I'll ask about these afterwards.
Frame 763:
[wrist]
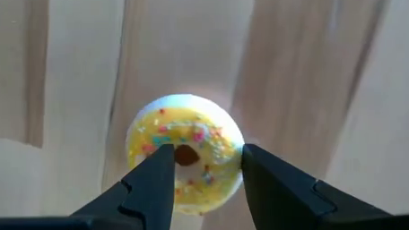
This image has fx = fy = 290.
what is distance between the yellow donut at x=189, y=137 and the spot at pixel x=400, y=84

Around 7.6 centimetres

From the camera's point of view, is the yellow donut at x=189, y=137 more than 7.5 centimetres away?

Yes

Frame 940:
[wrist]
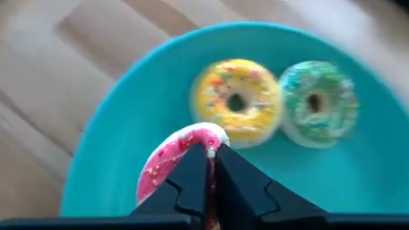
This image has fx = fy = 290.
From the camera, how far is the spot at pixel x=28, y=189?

Around 13.4 centimetres

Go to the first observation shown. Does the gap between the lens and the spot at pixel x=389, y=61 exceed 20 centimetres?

No

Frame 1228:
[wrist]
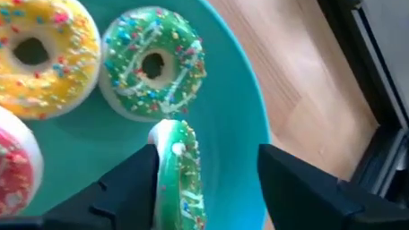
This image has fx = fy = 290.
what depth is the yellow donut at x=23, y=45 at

Around 9.6 centimetres

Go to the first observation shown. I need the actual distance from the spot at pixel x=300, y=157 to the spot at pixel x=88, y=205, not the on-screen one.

Around 8.5 centimetres

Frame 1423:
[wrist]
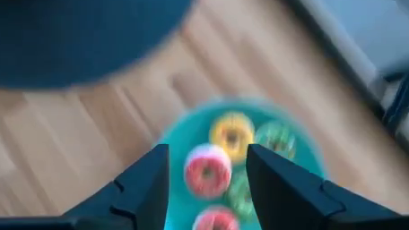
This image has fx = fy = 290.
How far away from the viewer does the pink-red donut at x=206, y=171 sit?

Around 28.3 centimetres

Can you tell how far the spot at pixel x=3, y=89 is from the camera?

Around 27.4 centimetres

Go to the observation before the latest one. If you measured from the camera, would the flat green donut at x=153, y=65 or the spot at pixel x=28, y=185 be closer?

The spot at pixel x=28, y=185

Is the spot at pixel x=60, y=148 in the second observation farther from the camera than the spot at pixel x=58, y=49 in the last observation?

No

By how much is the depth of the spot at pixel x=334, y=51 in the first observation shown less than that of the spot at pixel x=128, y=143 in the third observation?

3.0 centimetres

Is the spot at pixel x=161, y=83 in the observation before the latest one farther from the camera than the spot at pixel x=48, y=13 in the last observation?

No

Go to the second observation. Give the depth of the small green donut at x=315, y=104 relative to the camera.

Around 16.4 centimetres

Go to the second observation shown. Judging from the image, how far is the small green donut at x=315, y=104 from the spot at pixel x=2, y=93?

Around 16.7 centimetres

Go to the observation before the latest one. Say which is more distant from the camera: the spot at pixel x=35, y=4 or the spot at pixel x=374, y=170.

The spot at pixel x=374, y=170

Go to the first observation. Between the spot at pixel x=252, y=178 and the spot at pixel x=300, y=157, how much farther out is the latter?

Around 2.5 centimetres

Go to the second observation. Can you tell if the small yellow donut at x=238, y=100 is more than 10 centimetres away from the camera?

Yes

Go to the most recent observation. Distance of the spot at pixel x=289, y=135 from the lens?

Around 32.2 centimetres

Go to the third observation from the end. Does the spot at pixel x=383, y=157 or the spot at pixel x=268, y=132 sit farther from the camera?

The spot at pixel x=383, y=157

